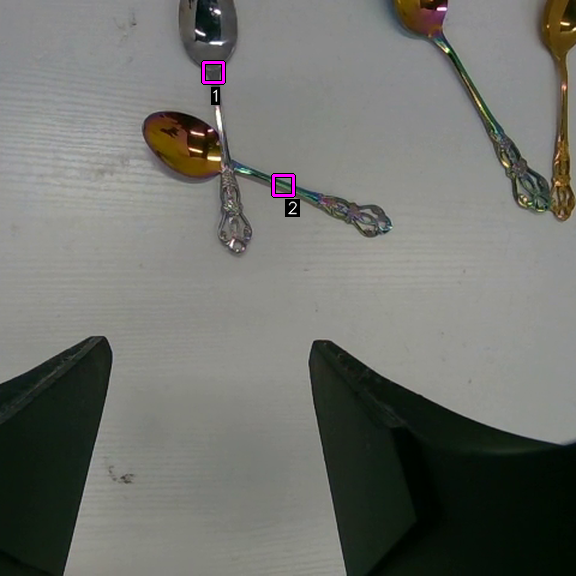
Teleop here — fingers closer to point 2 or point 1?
Point 2
